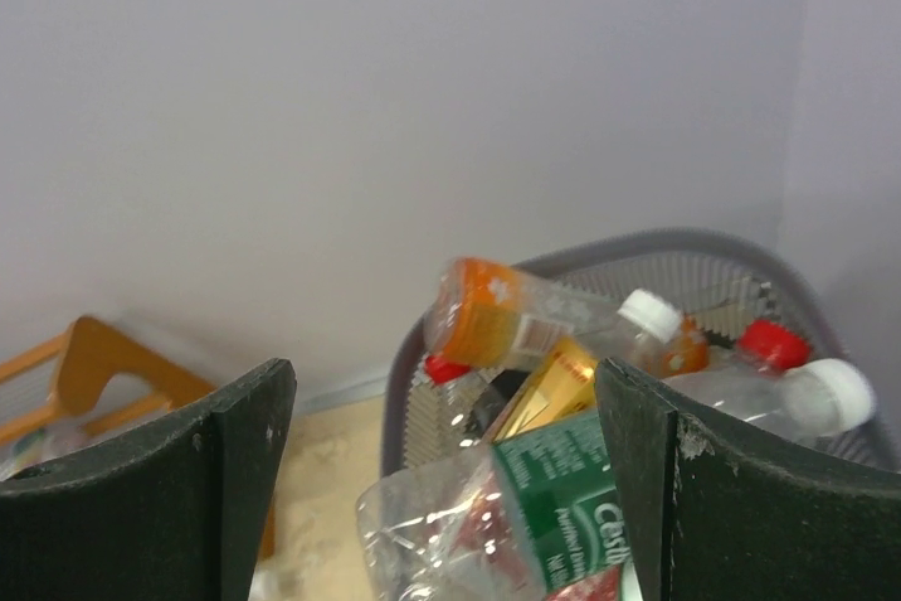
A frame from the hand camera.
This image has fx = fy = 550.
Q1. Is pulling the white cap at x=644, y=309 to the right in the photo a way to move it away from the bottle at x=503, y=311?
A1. yes

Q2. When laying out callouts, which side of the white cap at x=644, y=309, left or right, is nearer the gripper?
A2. left

